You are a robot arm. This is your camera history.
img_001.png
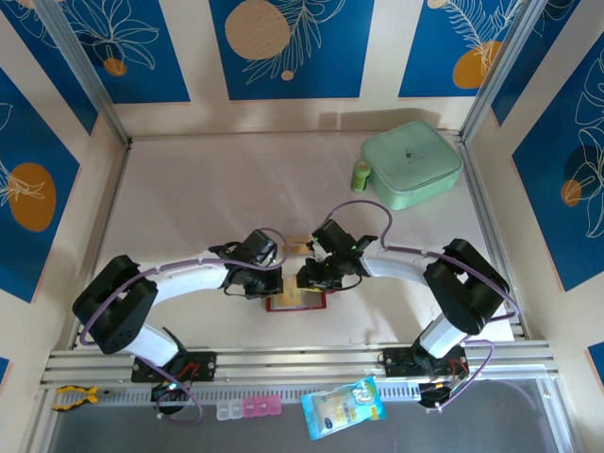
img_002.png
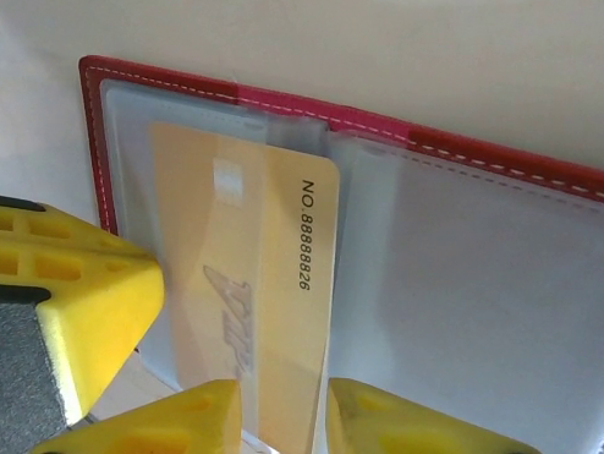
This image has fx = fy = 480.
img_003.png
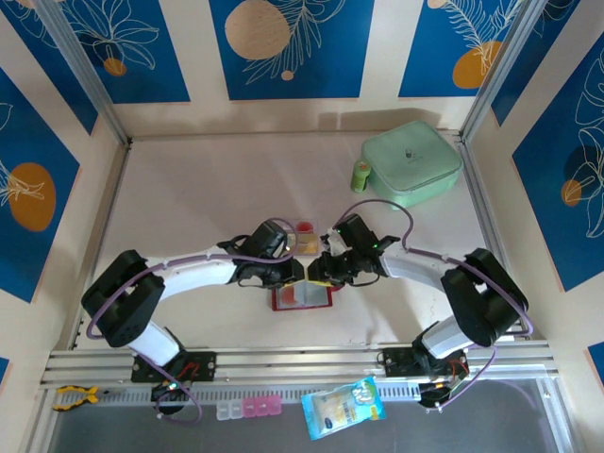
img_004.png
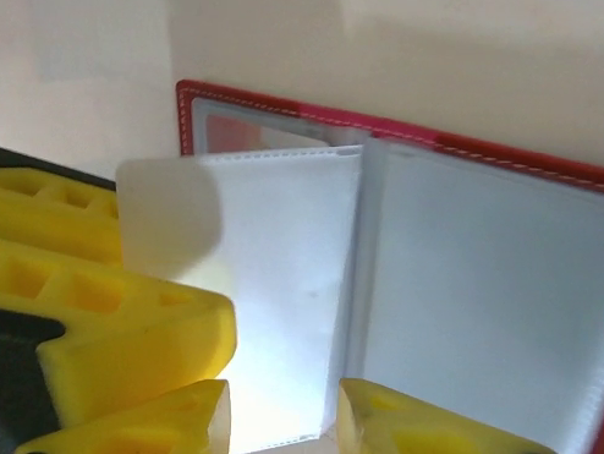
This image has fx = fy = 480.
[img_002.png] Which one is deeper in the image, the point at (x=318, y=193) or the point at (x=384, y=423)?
the point at (x=318, y=193)
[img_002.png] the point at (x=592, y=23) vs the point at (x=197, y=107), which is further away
the point at (x=197, y=107)
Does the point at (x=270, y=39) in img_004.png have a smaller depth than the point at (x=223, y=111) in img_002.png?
nope
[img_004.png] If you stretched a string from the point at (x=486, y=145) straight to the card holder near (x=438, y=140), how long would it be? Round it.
~1 cm
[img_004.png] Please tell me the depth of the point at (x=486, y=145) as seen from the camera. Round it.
~10 cm
